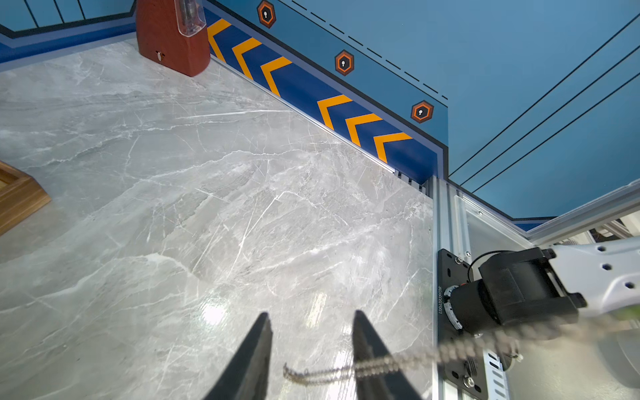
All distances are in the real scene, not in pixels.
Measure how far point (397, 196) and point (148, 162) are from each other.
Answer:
0.436 metres
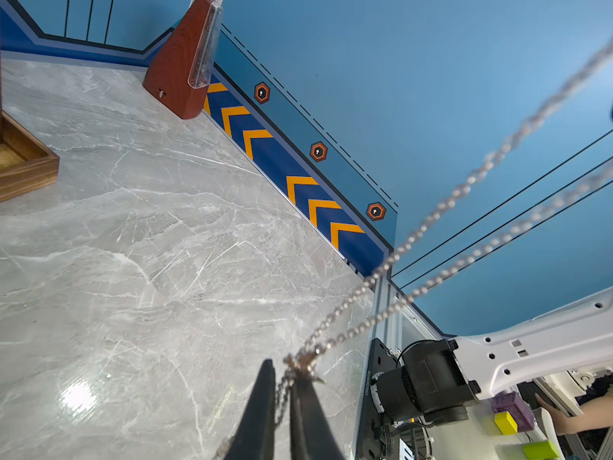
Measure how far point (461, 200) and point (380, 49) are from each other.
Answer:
0.337 metres
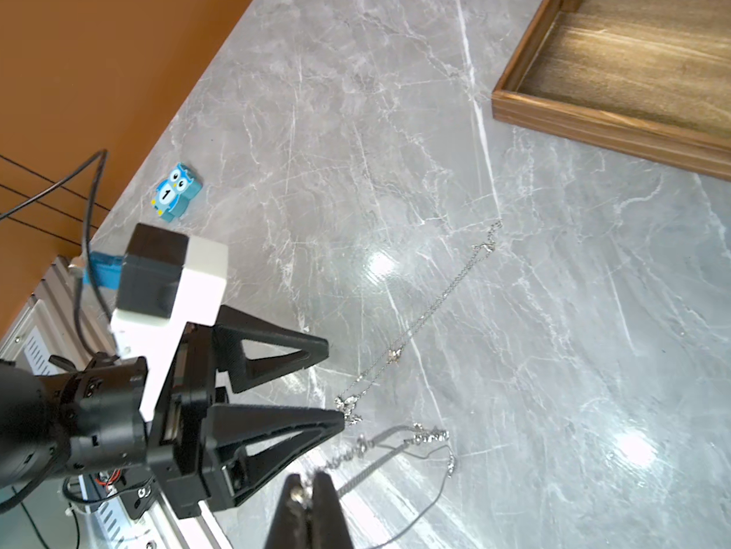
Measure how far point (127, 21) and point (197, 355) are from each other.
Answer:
0.524 metres
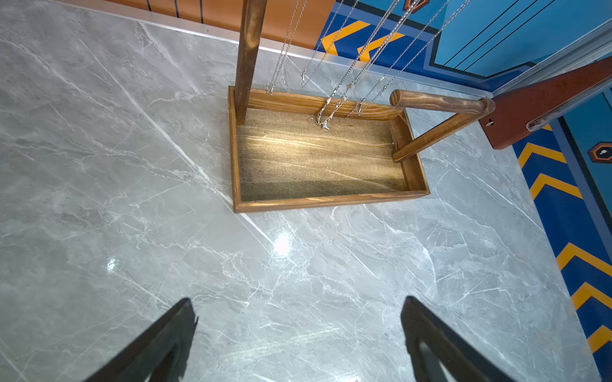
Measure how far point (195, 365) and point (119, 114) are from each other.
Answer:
0.274 metres
